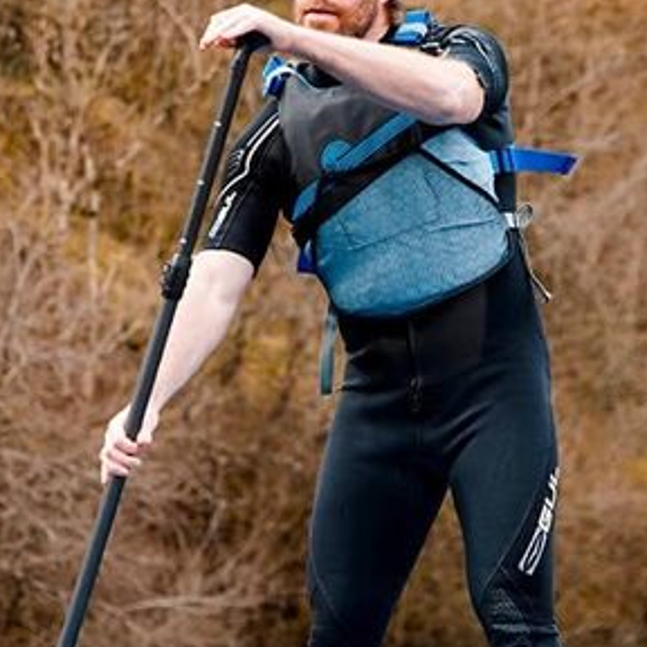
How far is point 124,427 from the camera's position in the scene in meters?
7.29

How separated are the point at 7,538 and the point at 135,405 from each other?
16.5m

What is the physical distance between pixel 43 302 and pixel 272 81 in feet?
56.6

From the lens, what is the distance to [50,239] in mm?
25913

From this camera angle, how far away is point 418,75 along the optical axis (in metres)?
6.99

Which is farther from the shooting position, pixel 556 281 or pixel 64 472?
pixel 556 281

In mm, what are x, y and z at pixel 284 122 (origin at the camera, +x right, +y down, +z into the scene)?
(-103, -528, 7581)

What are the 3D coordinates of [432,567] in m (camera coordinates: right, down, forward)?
(1.01, 2.26, 26.63)

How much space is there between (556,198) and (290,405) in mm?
5793

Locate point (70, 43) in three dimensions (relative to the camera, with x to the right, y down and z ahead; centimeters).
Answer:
(-262, -289, 2990)

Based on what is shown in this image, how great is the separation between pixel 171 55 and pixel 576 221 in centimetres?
469

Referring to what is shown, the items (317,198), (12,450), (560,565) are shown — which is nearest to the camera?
(317,198)

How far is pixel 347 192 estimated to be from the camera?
24.3 feet

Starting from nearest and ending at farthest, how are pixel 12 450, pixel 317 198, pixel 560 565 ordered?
pixel 317 198
pixel 12 450
pixel 560 565

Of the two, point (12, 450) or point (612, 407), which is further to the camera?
point (612, 407)

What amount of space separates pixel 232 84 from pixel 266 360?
1973 cm

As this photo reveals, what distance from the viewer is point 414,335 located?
745 cm

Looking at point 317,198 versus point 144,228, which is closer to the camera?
point 317,198

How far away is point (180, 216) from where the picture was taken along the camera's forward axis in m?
30.6

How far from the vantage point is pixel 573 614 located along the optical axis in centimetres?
2808

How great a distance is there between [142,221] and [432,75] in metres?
23.8

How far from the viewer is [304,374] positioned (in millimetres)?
26795

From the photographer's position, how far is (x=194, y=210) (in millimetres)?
7297
